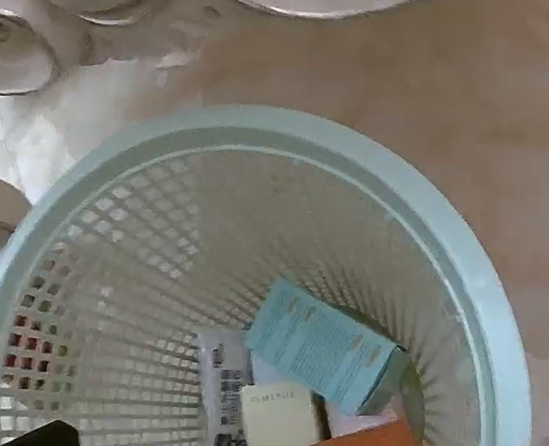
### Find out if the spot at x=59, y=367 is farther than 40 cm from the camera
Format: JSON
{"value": false}

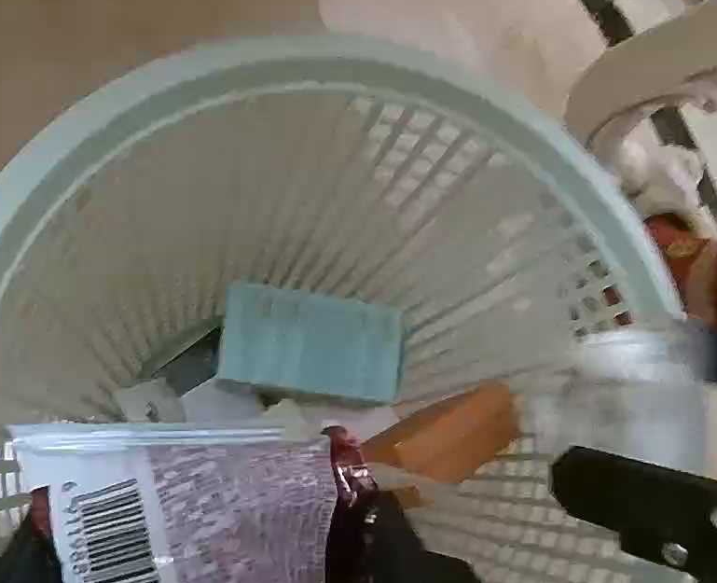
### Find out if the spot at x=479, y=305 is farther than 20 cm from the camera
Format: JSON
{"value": true}

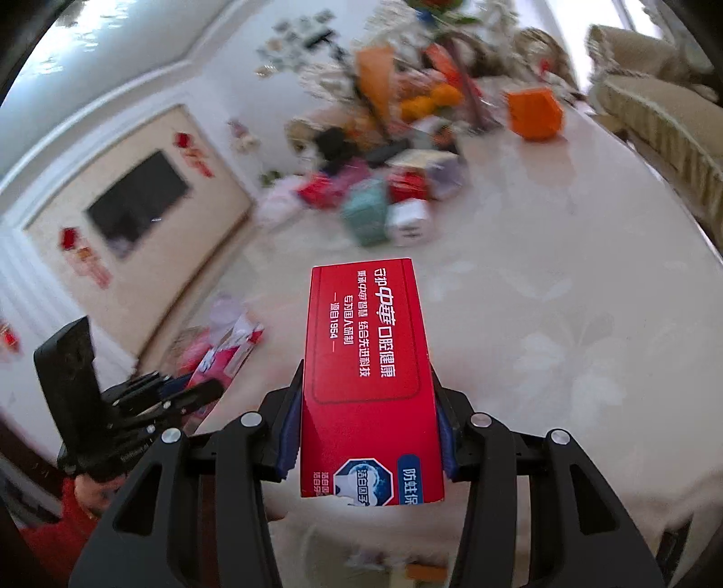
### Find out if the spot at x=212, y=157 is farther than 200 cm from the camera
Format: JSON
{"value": true}

